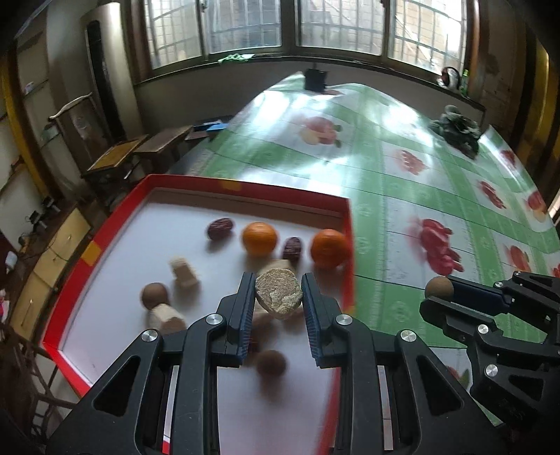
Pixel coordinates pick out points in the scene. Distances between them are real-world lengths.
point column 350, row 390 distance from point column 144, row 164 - 155 centimetres
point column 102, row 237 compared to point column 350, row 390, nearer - Point column 350, row 390
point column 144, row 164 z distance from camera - 121 centimetres
